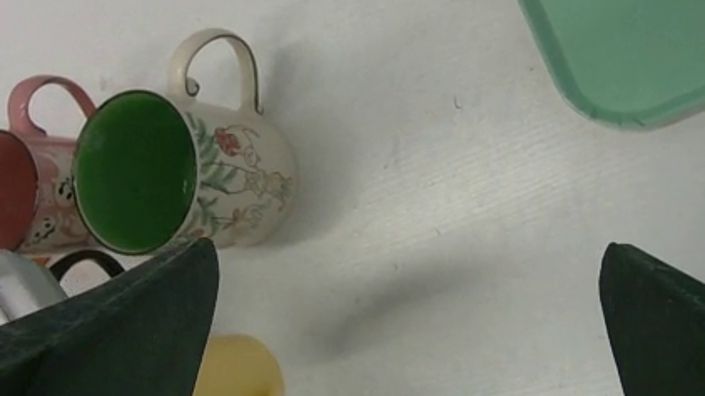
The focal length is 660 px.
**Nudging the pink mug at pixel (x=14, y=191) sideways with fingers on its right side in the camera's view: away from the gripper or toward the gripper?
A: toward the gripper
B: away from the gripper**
B

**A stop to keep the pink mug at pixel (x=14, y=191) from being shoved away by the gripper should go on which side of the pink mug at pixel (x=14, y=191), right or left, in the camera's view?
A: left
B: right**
A

